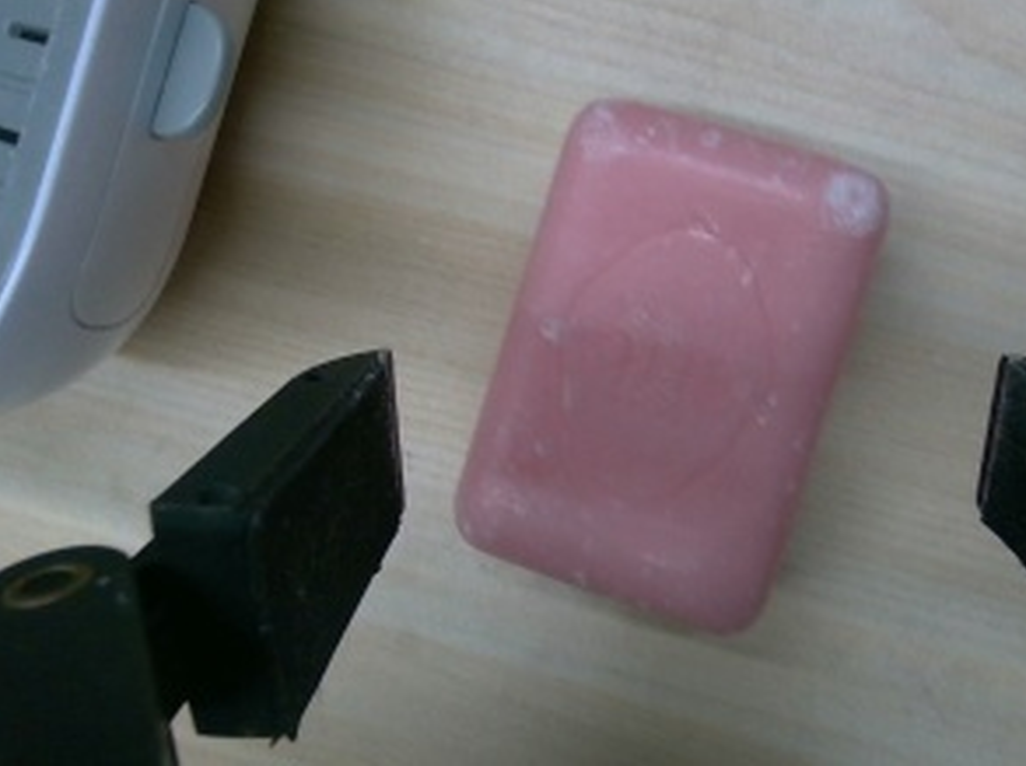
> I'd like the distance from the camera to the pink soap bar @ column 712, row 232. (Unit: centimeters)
about 11.8 centimeters
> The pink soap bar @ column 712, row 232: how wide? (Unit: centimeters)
about 5.2 centimeters
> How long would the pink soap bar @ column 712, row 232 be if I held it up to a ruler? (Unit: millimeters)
about 76 millimeters
